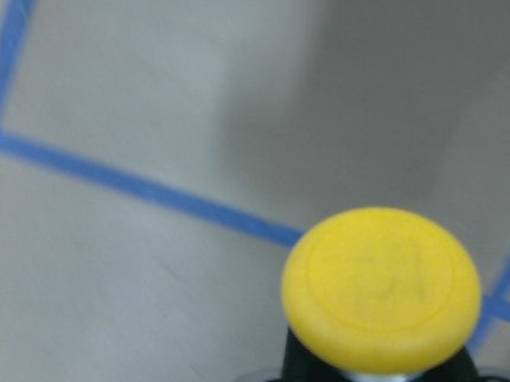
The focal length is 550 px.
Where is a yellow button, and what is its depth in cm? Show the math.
Location: (382, 286)
Opposite edges: (282, 291), (479, 291)
Size in the image = 479 - 282 = 197 px
Physical size ≈ 4.2 cm
Distance = focal length × physical size / size in the image = 550 × 4.2 / 197 = 11.7 cm
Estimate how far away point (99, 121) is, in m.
0.226
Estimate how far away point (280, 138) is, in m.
0.235
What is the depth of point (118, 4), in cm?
21.4
